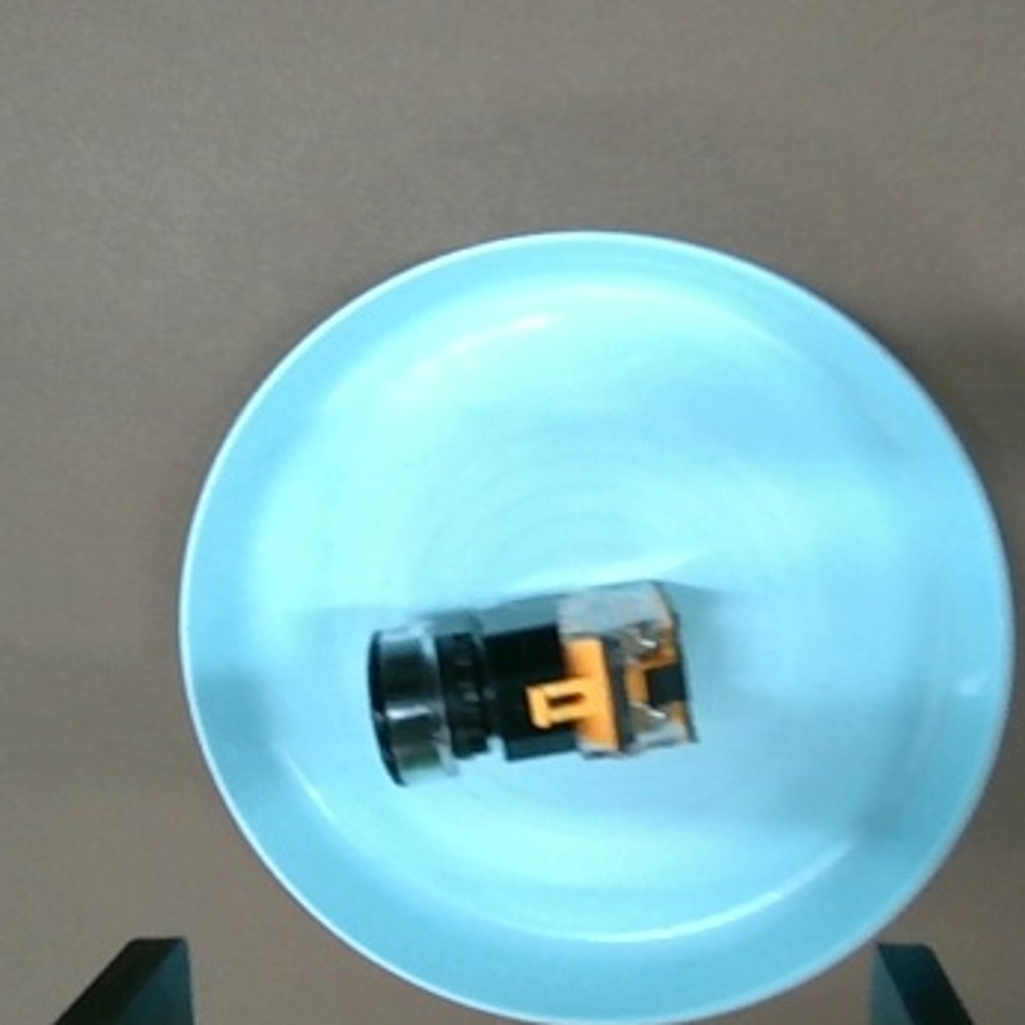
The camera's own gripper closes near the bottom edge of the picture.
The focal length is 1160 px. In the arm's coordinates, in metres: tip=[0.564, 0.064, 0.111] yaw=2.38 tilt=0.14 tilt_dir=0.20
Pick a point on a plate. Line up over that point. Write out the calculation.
Plate: at (565, 411)
Going straight down, the gripper lands at: (599, 727)
Error right in the image ≈ -0.005 m
Error up in the image ≈ 0.078 m
Image right, in the arm's axes = (cos(yaw), sin(yaw)) = (cos(2.38), sin(2.38)) = (-0.724, 0.690)
Image up, in the arm's axes = (-sin(yaw), cos(yaw)) = (-0.690, -0.724)
Move = error right × image right + error up × image up = -0.005 × (-0.724, 0.690) + 0.078 × (-0.690, -0.724) = (-0.050, -0.060) m
Goal = tip + move = (0.564, 0.064) + (-0.050, -0.060) = (0.514, 0.004) m
Length of the move = √((-0.050)² + (-0.060)²) = 0.078 m
Lined up before moving (within 0.02 m)? 0.078 ≥ 0.02, so no
